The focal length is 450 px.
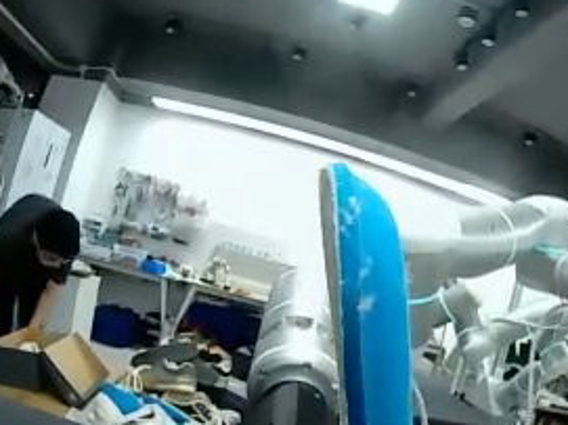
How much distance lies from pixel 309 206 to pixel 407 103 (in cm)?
158.0

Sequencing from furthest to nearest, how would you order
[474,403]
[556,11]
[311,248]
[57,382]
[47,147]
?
[311,248], [47,147], [556,11], [474,403], [57,382]

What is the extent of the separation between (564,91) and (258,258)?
11.576ft

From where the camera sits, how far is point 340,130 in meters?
4.655

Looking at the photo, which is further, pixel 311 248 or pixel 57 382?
pixel 311 248

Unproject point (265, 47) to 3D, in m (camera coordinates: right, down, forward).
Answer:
(-0.271, -1.787, 4.562)

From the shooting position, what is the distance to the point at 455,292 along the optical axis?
1337 millimetres

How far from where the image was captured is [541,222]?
0.570m

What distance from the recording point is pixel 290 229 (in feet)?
16.198

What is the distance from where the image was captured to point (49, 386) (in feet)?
4.012

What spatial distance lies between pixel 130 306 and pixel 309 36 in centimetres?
322.6

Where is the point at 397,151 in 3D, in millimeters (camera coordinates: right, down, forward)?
(1182, -676, 4647)

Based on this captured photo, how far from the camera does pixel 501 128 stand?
4593 millimetres

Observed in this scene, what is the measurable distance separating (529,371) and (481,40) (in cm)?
262.3

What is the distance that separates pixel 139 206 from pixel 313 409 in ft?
16.175

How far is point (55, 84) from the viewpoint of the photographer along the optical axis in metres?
4.540

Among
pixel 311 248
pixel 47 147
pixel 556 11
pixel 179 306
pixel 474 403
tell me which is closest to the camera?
pixel 474 403

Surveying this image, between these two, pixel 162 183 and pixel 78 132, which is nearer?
pixel 78 132

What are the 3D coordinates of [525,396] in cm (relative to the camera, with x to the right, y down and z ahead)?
(100.7, 76.0, 154.8)

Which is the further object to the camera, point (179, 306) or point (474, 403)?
point (179, 306)

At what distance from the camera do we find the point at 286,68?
4.705m

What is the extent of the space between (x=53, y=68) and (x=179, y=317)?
11.023 feet

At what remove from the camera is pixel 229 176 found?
505.8cm
